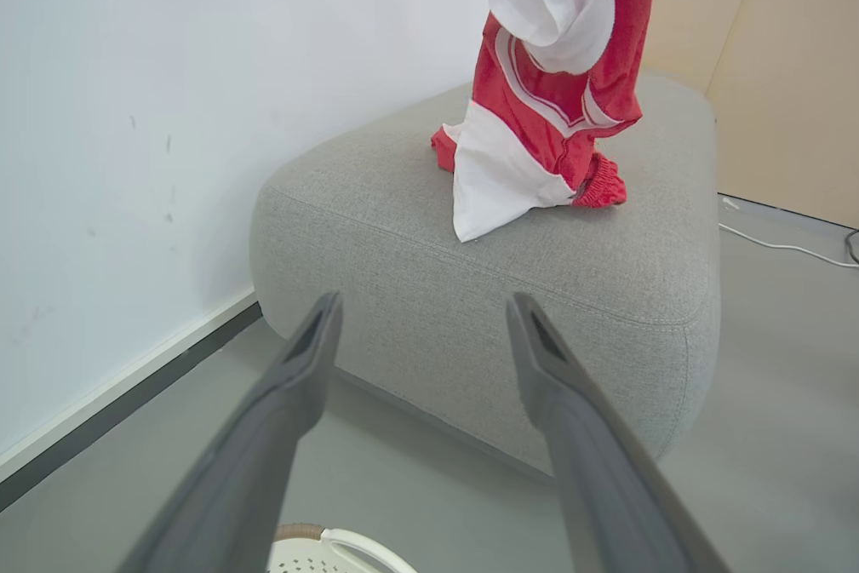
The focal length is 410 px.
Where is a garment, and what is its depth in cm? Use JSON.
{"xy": [566, 25], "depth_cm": 28.6}
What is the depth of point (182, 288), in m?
0.60
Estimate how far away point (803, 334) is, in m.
0.80
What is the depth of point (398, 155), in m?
0.52
